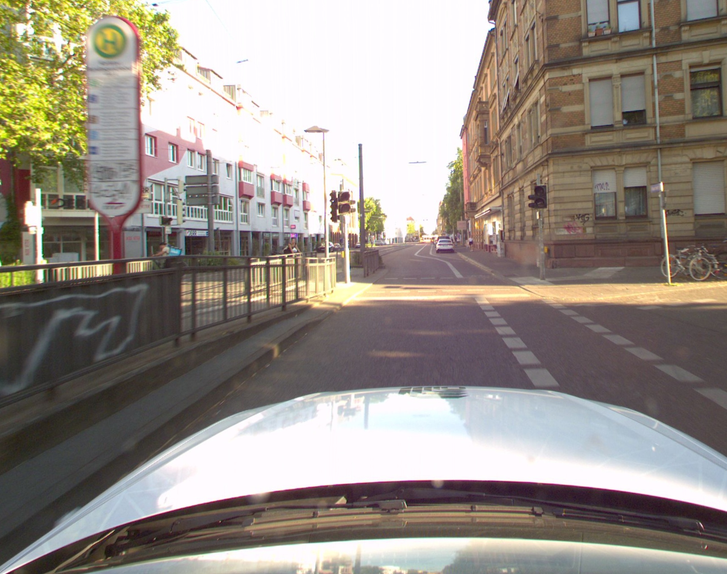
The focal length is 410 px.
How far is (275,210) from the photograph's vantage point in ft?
177

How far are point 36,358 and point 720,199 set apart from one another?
19060 millimetres

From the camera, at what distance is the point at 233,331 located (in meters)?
5.60

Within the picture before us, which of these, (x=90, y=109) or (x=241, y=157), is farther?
(x=241, y=157)

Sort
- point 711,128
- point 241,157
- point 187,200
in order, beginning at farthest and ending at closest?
point 241,157
point 187,200
point 711,128

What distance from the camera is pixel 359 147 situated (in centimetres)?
2131

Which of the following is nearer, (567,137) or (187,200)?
(567,137)

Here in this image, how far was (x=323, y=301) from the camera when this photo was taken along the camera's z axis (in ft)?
32.1

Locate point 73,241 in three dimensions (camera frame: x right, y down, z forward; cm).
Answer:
(-2042, -347, 3295)

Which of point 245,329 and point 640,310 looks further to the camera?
point 640,310

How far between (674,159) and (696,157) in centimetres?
74

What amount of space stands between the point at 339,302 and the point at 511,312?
396 centimetres

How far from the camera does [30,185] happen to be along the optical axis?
24990 mm

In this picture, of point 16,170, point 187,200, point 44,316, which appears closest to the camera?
point 44,316

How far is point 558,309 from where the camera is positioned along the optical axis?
24.9 ft

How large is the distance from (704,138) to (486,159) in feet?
64.1

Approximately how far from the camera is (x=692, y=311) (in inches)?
264

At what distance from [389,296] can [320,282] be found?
69.2 inches

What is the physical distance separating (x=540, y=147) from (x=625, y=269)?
677cm

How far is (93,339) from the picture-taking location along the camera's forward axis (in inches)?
147

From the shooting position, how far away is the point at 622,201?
48.3ft

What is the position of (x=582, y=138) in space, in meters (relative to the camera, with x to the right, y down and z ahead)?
(8.95, -5.88, 14.92)

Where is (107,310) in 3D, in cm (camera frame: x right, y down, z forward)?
(-206, 16, 381)
